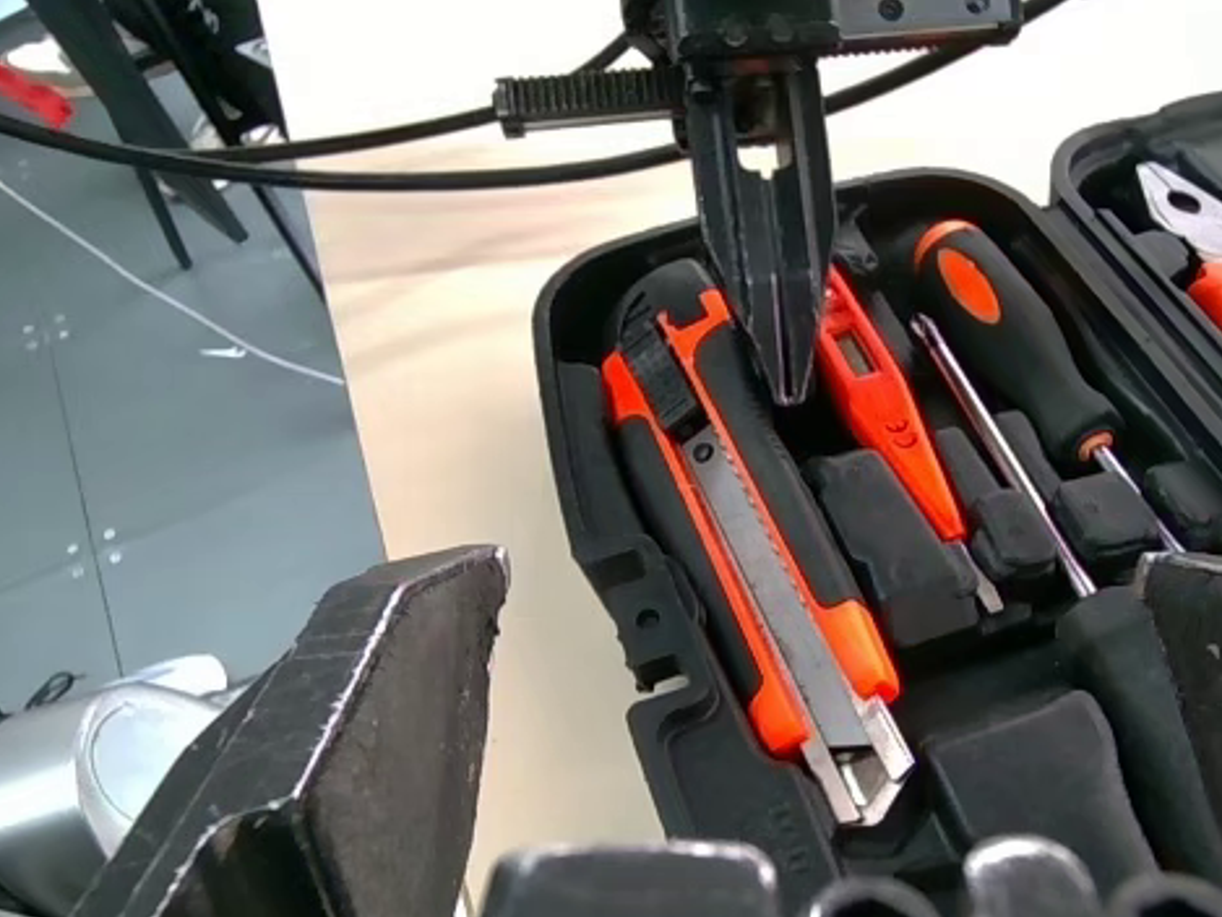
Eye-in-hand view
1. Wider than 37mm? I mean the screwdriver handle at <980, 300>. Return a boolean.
False
